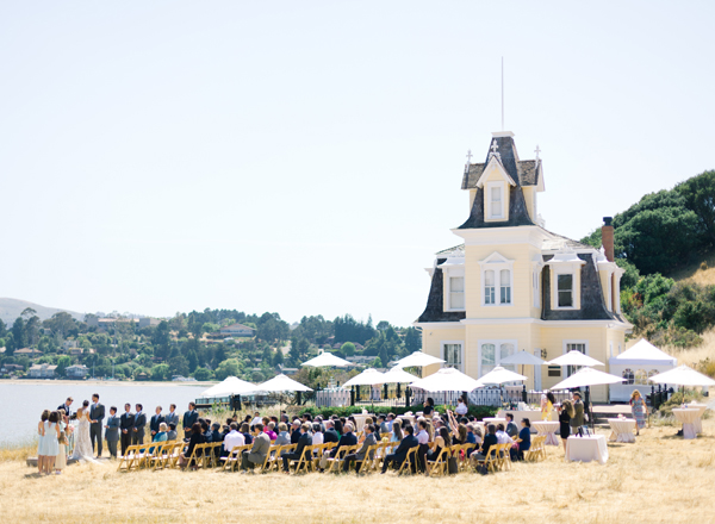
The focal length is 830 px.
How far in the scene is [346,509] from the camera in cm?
1559

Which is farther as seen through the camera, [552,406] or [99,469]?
[552,406]

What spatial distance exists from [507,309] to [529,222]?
151 inches

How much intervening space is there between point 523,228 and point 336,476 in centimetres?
1837

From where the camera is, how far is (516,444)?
71.8 ft

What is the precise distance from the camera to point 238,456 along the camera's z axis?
21.1m

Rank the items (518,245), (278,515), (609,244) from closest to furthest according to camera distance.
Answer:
(278,515), (518,245), (609,244)

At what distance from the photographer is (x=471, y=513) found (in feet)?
48.9

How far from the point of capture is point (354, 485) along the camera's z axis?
18391 mm

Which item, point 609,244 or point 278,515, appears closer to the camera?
point 278,515

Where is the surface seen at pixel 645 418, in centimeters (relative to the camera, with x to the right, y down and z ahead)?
(973, 530, 2800)

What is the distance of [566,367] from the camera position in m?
35.9

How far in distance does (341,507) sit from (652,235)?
65.7 metres

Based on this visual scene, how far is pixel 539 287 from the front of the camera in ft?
121

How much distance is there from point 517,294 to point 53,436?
20.6 m

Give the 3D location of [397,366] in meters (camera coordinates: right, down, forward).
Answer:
(1.66, 4.34, 34.44)

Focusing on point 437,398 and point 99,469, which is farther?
point 437,398

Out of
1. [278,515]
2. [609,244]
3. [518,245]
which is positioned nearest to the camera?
[278,515]

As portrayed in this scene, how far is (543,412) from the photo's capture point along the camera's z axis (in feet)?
87.1

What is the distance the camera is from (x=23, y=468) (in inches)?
881

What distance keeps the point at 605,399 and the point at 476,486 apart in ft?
63.8

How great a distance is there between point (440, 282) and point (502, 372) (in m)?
10.9

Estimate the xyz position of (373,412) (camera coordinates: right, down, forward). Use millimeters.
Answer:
(595, 5576, 30625)
